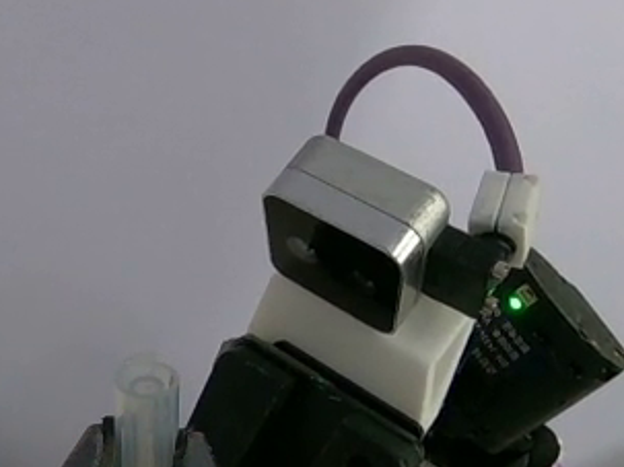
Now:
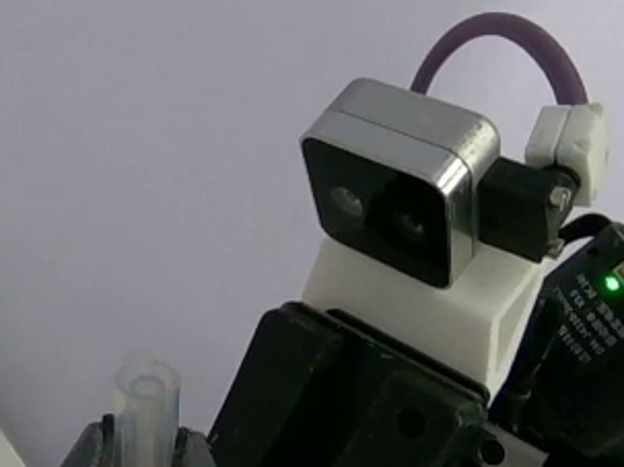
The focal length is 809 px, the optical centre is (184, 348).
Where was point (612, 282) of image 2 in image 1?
moved
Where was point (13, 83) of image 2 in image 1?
out of view
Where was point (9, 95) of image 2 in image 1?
out of view
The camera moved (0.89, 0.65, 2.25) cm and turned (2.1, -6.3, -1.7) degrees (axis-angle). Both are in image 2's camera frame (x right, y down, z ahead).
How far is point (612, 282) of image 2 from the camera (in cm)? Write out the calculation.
Same point in image 1: it moved, so can't triangulate
Depth by eye ~ 23.6 cm
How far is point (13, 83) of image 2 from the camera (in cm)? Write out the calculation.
Same point in image 1: out of view, so can't triangulate
Depth by eye ~ 74.1 cm
